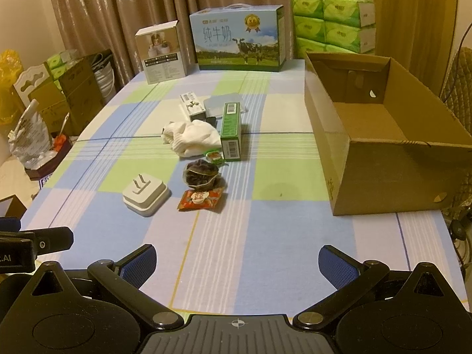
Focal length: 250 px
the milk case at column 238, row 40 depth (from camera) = 64.9 cm
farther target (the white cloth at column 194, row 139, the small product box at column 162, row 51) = the small product box
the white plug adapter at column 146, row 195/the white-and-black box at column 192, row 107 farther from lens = the white-and-black box
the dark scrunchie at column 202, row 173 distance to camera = 36.0 cm
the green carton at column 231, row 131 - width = 3.4 cm
